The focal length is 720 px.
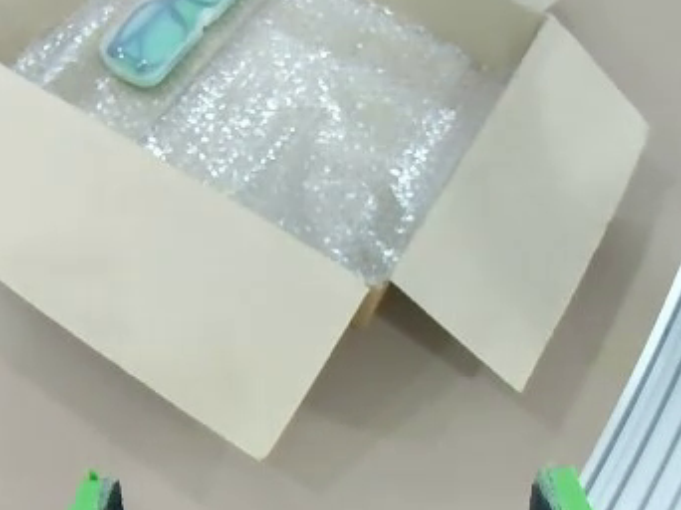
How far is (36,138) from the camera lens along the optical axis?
45.6 centimetres

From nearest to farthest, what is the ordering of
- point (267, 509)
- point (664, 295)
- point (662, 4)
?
point (267, 509)
point (664, 295)
point (662, 4)

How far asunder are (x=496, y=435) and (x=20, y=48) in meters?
0.482

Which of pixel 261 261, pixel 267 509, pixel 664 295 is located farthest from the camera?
pixel 664 295

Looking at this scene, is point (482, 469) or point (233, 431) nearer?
point (233, 431)

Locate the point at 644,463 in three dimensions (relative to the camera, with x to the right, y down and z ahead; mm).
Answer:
(297, 197, 639)

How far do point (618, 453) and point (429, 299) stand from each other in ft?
1.130

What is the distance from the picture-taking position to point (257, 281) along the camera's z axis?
1.416 feet

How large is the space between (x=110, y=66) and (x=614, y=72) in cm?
43.7

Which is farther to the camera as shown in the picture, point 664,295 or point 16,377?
point 664,295

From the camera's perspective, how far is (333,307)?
1.390ft

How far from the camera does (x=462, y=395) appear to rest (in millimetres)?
507

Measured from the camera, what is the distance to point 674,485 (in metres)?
0.632

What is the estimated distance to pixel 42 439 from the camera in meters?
0.476

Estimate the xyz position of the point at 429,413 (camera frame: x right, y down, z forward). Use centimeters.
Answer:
(6.4, 11.2, 50.1)

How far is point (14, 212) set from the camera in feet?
1.501

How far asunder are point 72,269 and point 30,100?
12.2 cm

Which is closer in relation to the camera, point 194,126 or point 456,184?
point 456,184

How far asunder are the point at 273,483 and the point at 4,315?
238mm

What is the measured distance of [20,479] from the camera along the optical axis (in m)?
0.465

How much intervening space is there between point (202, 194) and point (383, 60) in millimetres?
227

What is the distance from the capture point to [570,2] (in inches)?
25.02

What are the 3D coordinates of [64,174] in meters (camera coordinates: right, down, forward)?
(-0.181, -0.055, 0.452)
